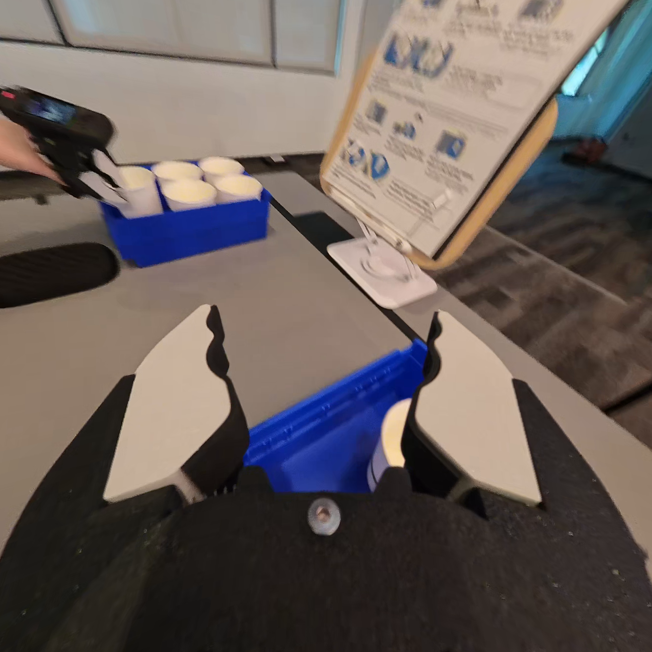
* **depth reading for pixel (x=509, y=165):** 33 cm
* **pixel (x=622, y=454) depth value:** 39 cm
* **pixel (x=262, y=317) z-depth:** 47 cm
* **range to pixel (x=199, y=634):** 4 cm
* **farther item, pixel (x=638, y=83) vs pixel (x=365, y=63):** pixel (x=638, y=83)
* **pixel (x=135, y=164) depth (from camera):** 239 cm
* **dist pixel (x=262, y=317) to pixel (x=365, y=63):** 46 cm
